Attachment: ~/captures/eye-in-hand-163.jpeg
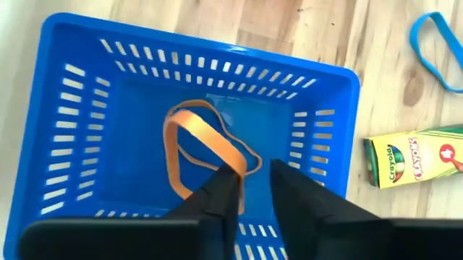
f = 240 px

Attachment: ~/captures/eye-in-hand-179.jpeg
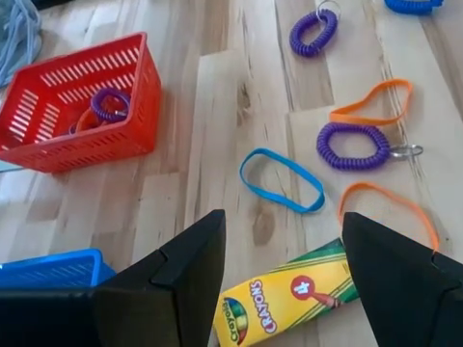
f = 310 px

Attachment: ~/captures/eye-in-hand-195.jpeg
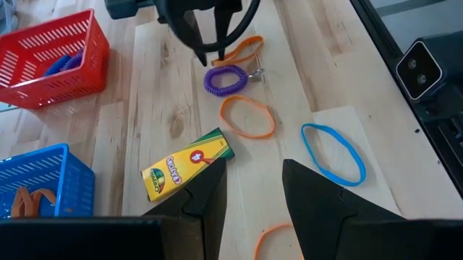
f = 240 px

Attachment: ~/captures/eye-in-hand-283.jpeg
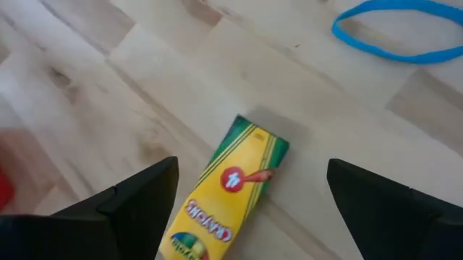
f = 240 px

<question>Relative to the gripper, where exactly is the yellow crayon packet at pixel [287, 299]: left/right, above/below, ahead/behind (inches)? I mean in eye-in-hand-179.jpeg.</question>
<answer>Measured from the fingertips in the gripper frame, the yellow crayon packet at pixel [287, 299] lies 0.4 inches right, 3.3 inches down and 2.3 inches forward.</answer>
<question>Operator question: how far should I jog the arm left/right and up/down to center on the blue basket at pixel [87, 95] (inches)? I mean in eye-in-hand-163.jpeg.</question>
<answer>For a straight-on approach to the blue basket at pixel [87, 95], shift the end effector 3.6 inches left and 1.2 inches up.</answer>
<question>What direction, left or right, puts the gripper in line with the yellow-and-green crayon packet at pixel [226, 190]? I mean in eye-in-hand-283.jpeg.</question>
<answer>With respect to the fingers, the yellow-and-green crayon packet at pixel [226, 190] is located on the left.</answer>
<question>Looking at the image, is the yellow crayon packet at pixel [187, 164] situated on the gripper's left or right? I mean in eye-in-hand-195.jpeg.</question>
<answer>To center on the yellow crayon packet at pixel [187, 164], the arm must translate left.</answer>
